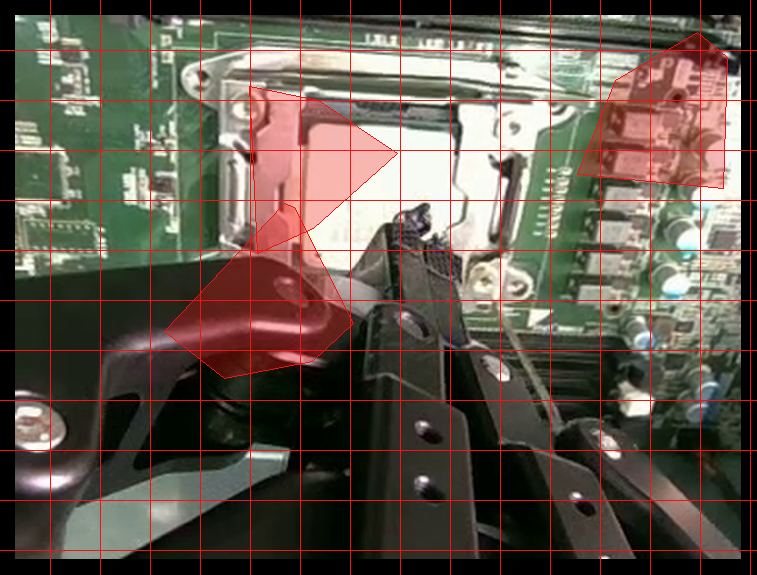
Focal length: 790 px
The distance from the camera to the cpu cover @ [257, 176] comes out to 0.208 metres.
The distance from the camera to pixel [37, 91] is 0.200 metres.
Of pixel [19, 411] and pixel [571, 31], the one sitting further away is pixel [571, 31].
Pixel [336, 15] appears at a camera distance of 0.194 metres.
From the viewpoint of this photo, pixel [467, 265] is 0.226 metres away.
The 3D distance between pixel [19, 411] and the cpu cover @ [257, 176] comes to 0.143 metres.
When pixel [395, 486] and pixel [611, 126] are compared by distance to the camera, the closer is pixel [395, 486].
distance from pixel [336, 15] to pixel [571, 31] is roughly 0.059 metres
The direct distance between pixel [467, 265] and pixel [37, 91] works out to 0.124 metres.
